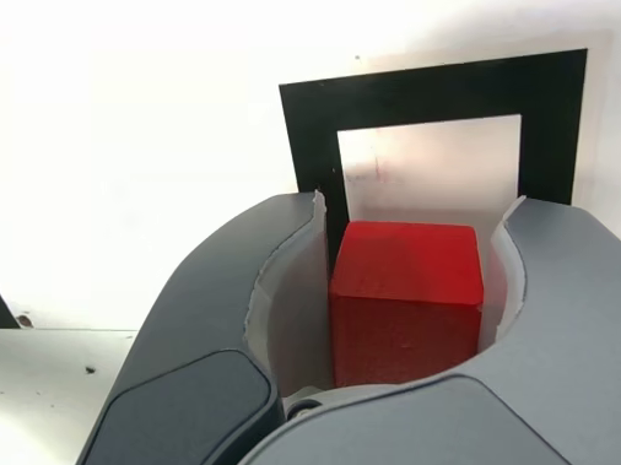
point (478, 134) distance from lens	6.3 inches
point (490, 87) distance to camera	6.0 inches
point (61, 405) distance to camera	11.3 inches
point (264, 49) distance to camera	6.3 inches
point (417, 150) depth from viewpoint	6.6 inches
sensor-to-point (619, 91) distance	5.7 inches
distance camera to point (9, 103)	7.5 inches
est. distance point (417, 150) to point (619, 91)	2.5 inches
